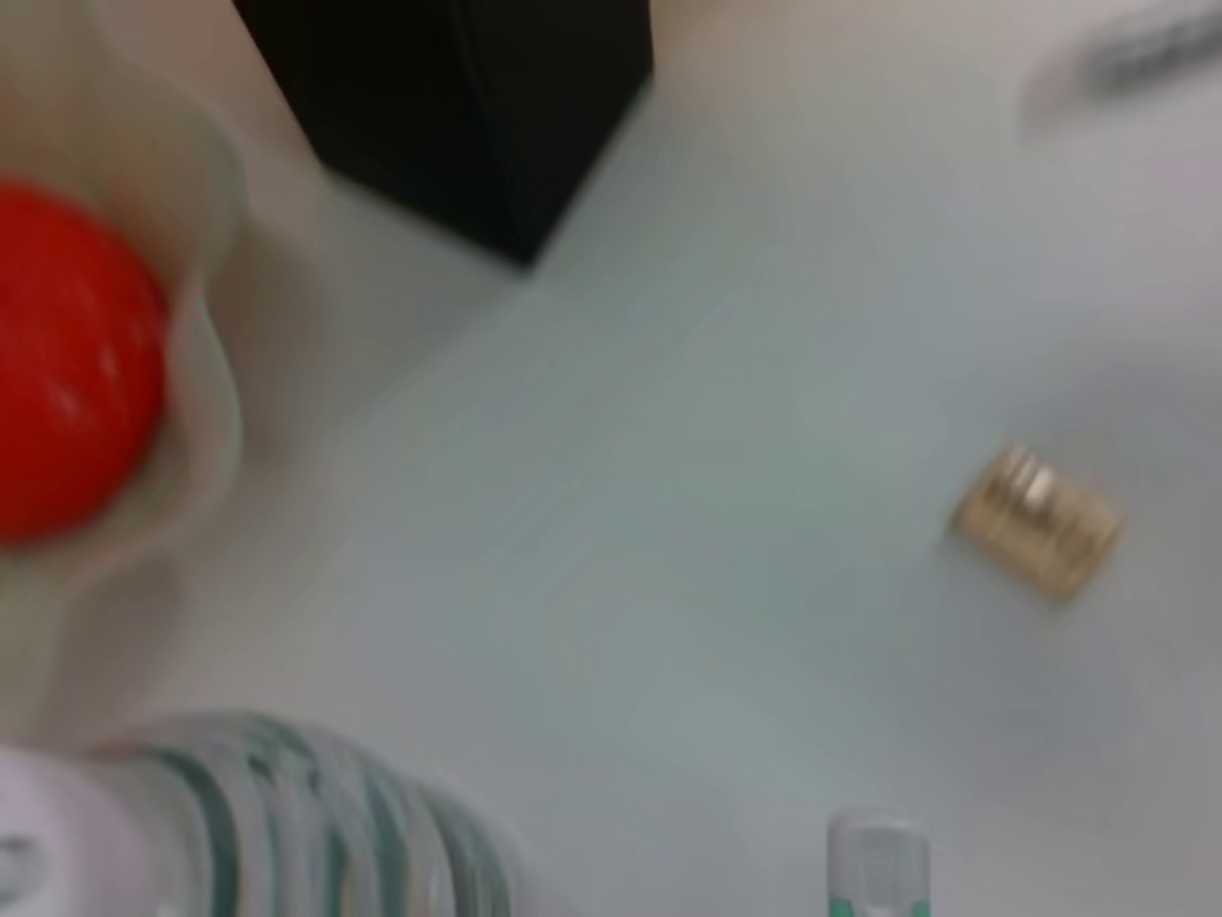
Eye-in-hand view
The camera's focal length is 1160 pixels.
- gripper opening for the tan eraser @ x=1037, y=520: 1.2in
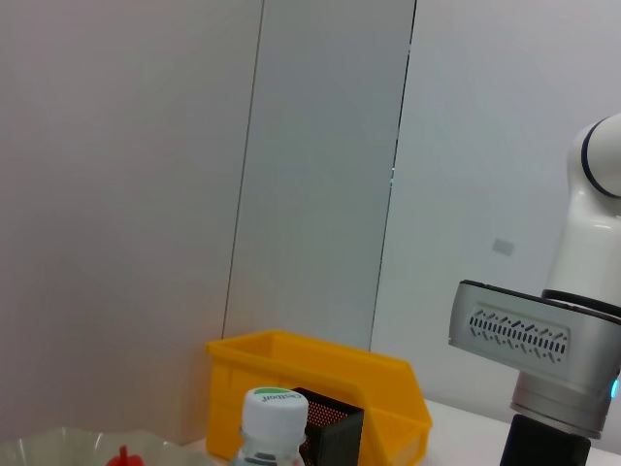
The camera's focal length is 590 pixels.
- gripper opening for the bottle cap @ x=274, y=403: 1.2in
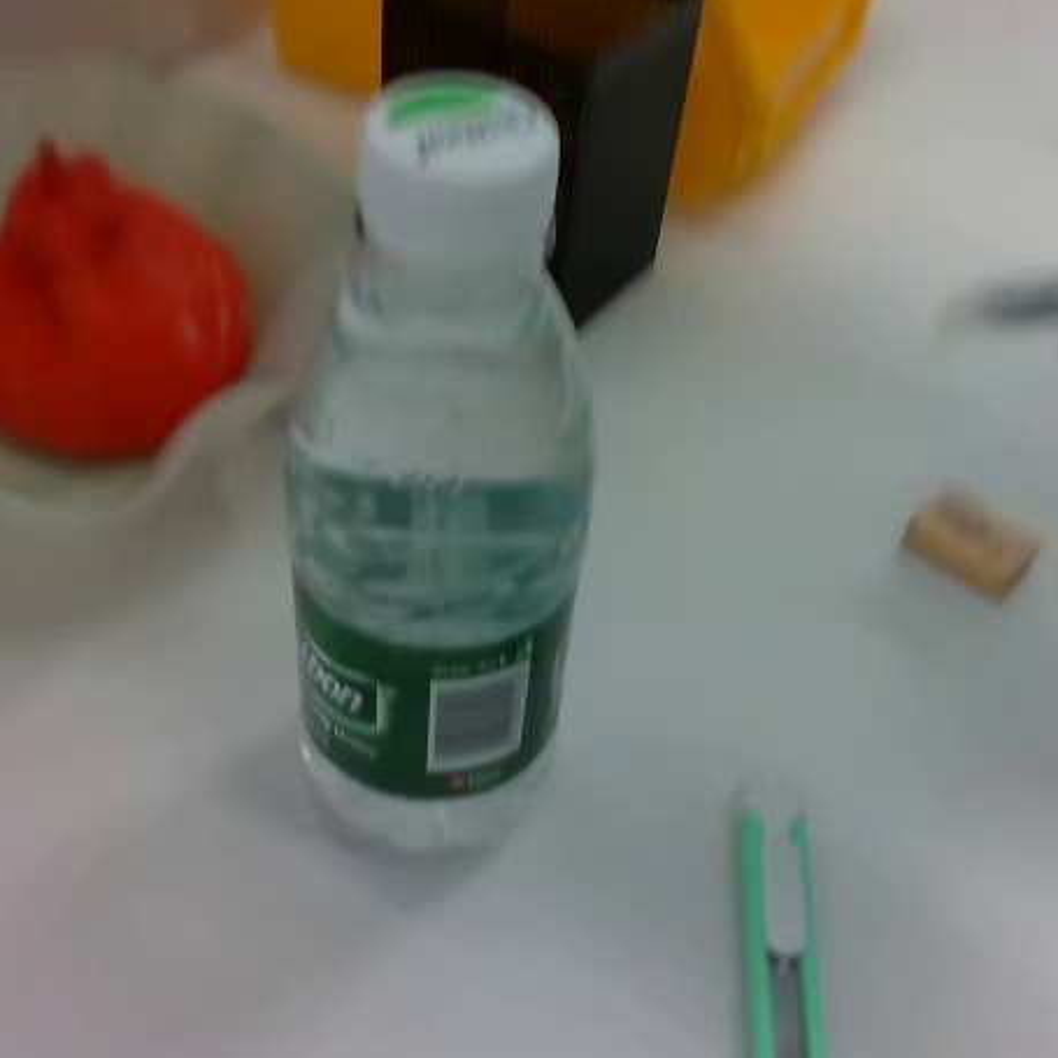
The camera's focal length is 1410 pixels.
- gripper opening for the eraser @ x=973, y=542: 1.3in
